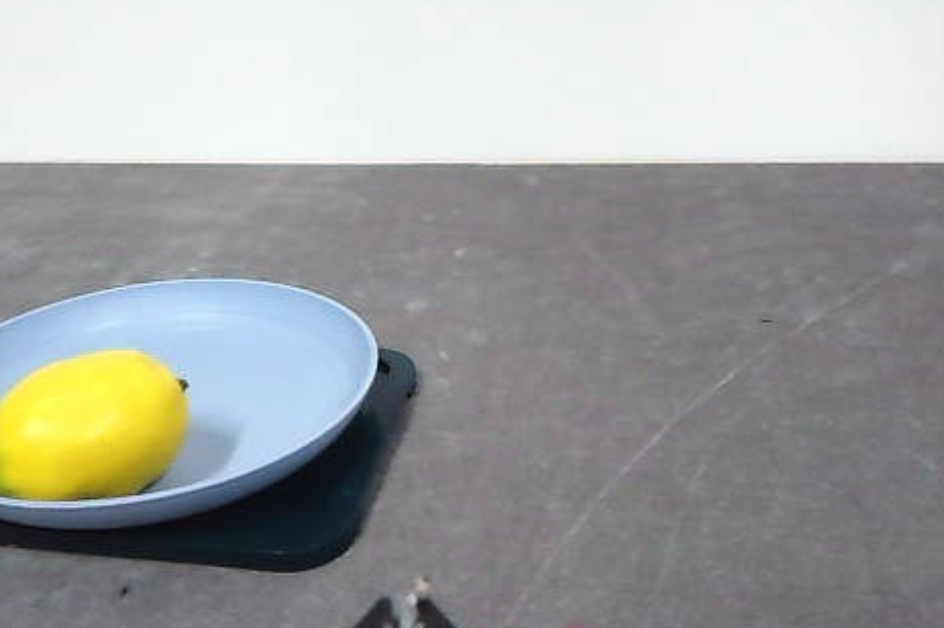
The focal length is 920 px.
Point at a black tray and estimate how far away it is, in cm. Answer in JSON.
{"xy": [306, 518], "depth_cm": 34.8}
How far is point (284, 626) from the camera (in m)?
0.310
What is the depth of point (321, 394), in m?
0.406
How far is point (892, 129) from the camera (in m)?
0.694
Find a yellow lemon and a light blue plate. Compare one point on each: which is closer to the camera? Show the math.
Yellow lemon: at (84, 423), depth ≈ 32.5 cm
Light blue plate: at (268, 355), depth ≈ 44.4 cm
Depths: 32.5 < 44.4
Answer: yellow lemon
